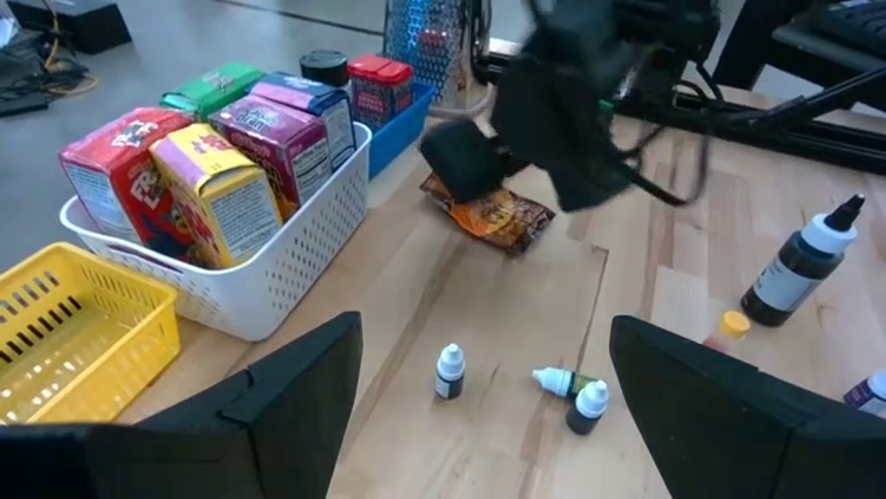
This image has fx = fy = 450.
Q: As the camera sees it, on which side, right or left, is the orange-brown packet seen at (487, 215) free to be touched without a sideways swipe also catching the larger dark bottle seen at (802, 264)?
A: left
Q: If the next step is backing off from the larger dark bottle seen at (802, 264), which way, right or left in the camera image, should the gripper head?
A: left
